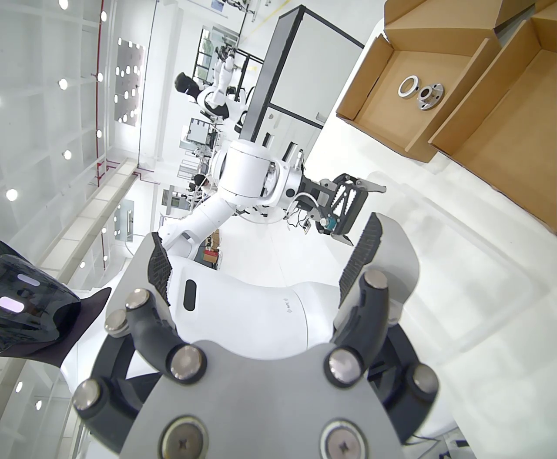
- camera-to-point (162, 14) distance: 3.4 meters
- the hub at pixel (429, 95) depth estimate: 0.4 meters
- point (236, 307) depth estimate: 0.4 meters
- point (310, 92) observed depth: 0.9 meters
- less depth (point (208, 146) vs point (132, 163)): point (208, 146)
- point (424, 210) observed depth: 0.4 meters
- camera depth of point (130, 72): 3.9 meters
